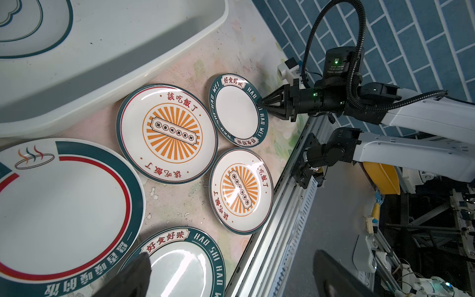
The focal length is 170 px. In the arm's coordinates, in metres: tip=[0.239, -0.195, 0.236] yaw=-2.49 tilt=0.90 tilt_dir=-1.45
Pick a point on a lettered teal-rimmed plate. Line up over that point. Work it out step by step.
Lettered teal-rimmed plate: pixel (241, 120)
Where the gripper would land: (155, 228)
Offset right in the image ≈ 0.176 m
Offset up in the image ≈ 0.234 m
Image right, in the arm's axes = (cos(yaw), sin(yaw)) = (cos(-2.49), sin(-2.49)) = (-0.795, -0.606)
Image up, in the arm's axes = (-sin(yaw), cos(yaw)) = (0.606, -0.795)
Move = offset right × image right + offset up × image up = 0.176 × (-0.795, -0.606) + 0.234 × (0.606, -0.795) = (0.002, -0.293) m
New position = tip + move = (0.239, -0.195) + (0.002, -0.293) = (0.241, -0.488) m
Distance to move = √(0.002² + (-0.293)²) = 0.293 m
Lined up already (within 0.02 m)? 0.293 ≥ 0.02, so no
